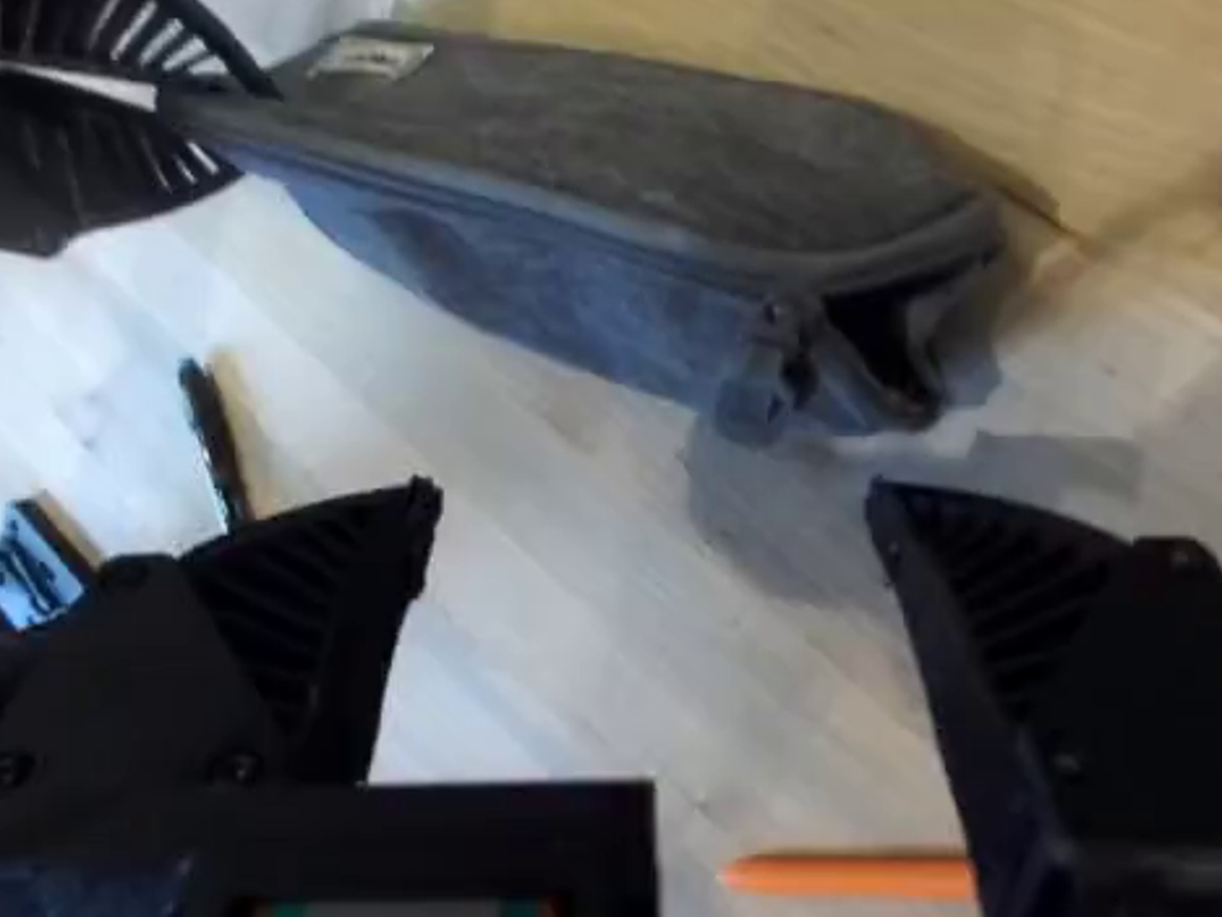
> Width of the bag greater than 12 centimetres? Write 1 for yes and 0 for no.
0
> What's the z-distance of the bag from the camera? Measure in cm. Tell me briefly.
About 19.3 centimetres from the camera.
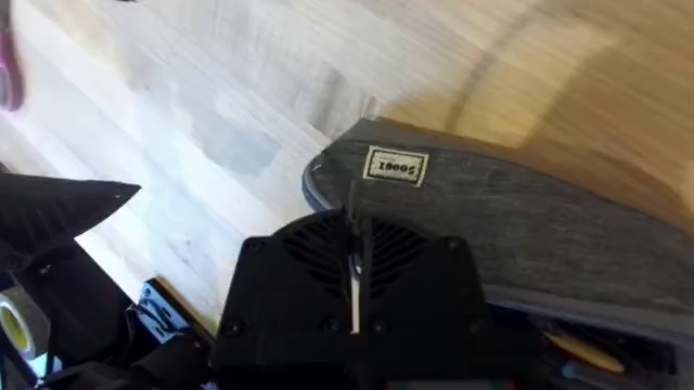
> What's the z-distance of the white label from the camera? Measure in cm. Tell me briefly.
About 22.8 centimetres from the camera.
